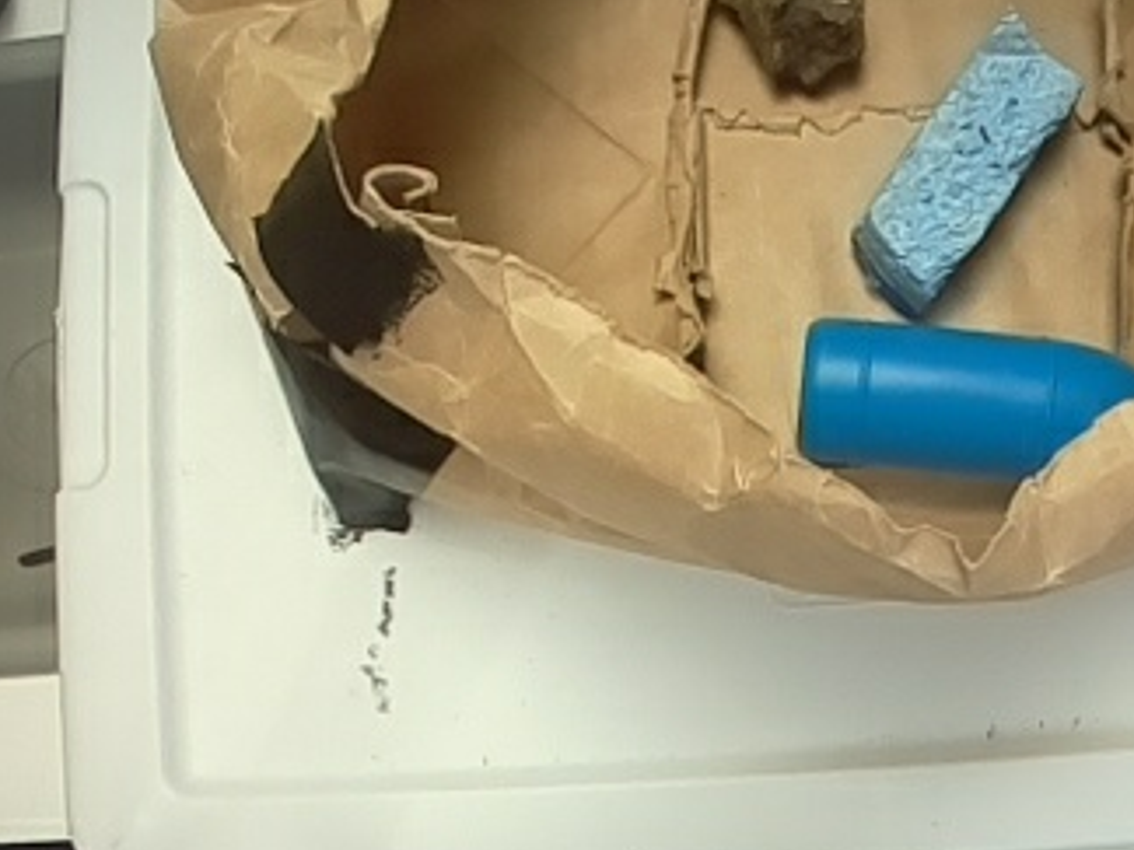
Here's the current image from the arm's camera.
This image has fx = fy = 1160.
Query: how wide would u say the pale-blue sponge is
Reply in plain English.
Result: Probably around 1.0 inches.
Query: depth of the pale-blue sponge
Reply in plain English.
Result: Roughly 10.7 inches.
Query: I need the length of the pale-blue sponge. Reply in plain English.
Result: That's around 2.7 inches.
